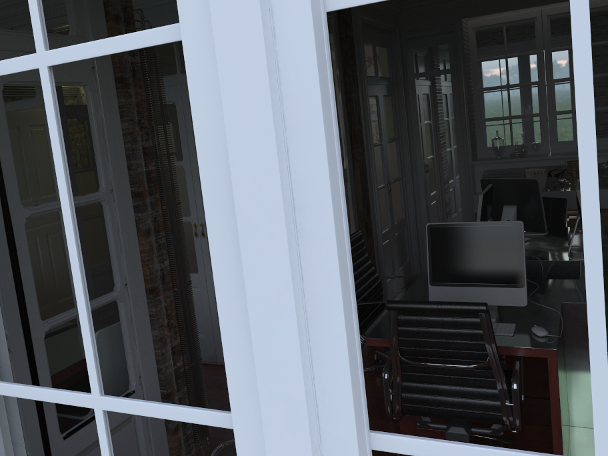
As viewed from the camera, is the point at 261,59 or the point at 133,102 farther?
the point at 133,102

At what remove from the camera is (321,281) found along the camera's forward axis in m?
0.73

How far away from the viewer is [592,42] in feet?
18.7

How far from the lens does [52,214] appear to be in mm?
2278

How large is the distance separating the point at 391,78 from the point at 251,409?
5518 millimetres

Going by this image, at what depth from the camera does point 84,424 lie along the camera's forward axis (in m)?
2.41

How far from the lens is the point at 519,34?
19.5 ft

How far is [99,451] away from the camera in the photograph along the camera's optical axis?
2483mm

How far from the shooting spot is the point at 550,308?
3.03m

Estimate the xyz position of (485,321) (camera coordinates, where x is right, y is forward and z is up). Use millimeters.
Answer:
(727, 2384, -373)

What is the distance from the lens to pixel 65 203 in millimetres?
918

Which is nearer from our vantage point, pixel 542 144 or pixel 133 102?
pixel 133 102

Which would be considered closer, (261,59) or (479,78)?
(261,59)

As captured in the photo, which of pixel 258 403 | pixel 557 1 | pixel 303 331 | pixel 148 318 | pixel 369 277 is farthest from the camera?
pixel 557 1

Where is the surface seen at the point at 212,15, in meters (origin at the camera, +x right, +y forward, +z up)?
(-0.11, 0.70, 0.26)

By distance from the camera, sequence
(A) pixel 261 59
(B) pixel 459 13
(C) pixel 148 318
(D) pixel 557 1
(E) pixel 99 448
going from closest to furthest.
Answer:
(A) pixel 261 59, (E) pixel 99 448, (C) pixel 148 318, (D) pixel 557 1, (B) pixel 459 13

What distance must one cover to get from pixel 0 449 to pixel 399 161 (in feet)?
17.6

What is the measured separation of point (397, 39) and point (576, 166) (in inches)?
86.1

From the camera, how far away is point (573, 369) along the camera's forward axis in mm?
3152

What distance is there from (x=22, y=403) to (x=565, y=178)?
8.82m

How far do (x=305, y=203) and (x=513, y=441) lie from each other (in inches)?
118

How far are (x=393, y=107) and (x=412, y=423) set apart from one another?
3.56 m

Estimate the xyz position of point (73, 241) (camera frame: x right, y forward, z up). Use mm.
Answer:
(-359, 927, -20)
